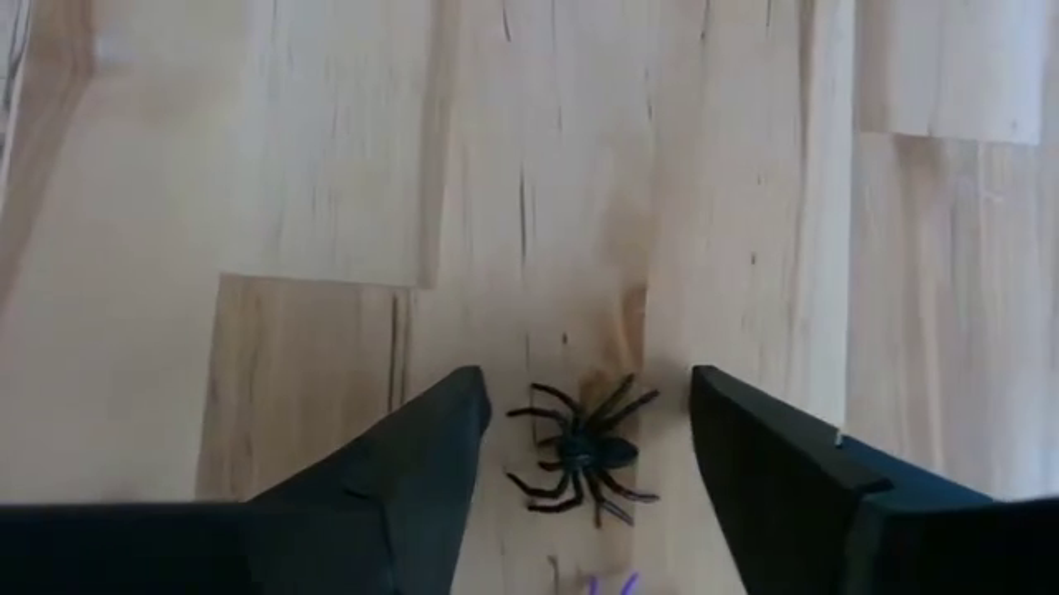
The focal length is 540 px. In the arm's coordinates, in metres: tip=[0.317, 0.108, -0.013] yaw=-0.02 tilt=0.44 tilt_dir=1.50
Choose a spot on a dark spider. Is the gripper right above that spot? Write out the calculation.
Dark spider: pixel (593, 453)
Going straight down, the gripper lands at: (592, 388)
Error right in the image ≈ 0.000 m
Error up in the image ≈ -0.012 m
Image right, in the arm's axes = (cos(yaw), sin(yaw)) = (cos(-0.02), sin(-0.02)) = (1.000, -0.020)
Image up, in the arm's axes = (-sin(yaw), cos(yaw)) = (0.020, 1.000)
Move = error right × image right + error up × image up = 0.000 × (1.000, -0.020) + (-0.012) × (0.020, 1.000) = (0.000, -0.012) m
New position = tip + move = (0.317, 0.108) + (0.000, -0.012) = (0.317, 0.096) m
Distance to move = √(0.000² + (-0.012)²) = 0.012 m
Lined up (within 0.02 m)? 0.012 < 0.02, so yes
